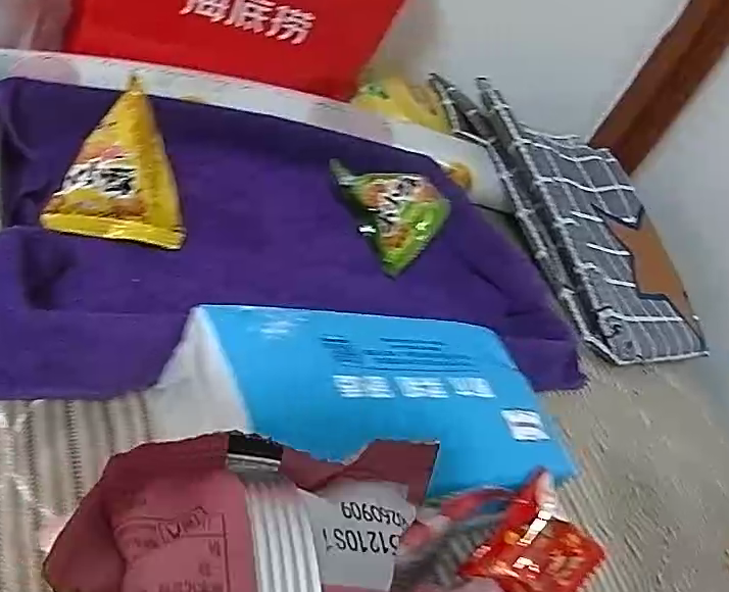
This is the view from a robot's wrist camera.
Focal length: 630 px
What's the camera-distance offset of the purple towel at x=260, y=270 beyond the blue tissue pack at x=393, y=383? (in millimetres)
108 mm

What's the camera-distance offset of point x=493, y=84 beyond the yellow triangular packet at x=123, y=174? (in millimetres)
420 mm

What's the camera-distance offset of point x=376, y=142 beyond point x=248, y=297? (in millimetres)
163 mm

What's the camera-distance offset of point x=429, y=326 beyond point x=330, y=426? (in millimetres)
75 mm

Work out how far the blue tissue pack at x=393, y=383 is from the yellow triangular packet at x=123, y=174. (in millimetres)
166 mm

Say which is more distant from the camera: point x=12, y=145 or point x=552, y=401.
Point x=552, y=401

